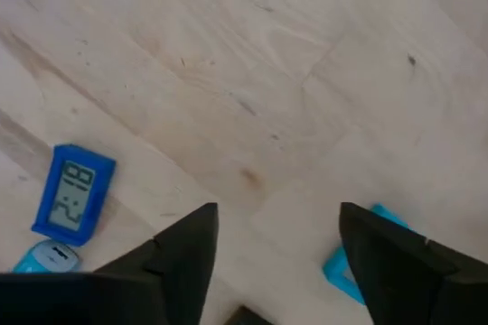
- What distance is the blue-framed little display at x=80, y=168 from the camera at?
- Close to 19.2cm.
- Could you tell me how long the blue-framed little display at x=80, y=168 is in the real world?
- 6.5cm, roughly.
